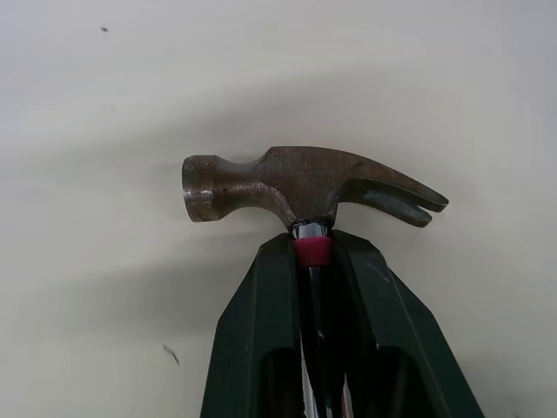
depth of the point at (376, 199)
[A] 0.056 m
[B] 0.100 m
[B] 0.100 m
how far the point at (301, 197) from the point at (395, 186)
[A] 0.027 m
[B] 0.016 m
[A] 0.027 m
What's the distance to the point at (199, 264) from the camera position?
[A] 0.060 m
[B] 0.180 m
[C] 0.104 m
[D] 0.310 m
[C] 0.104 m
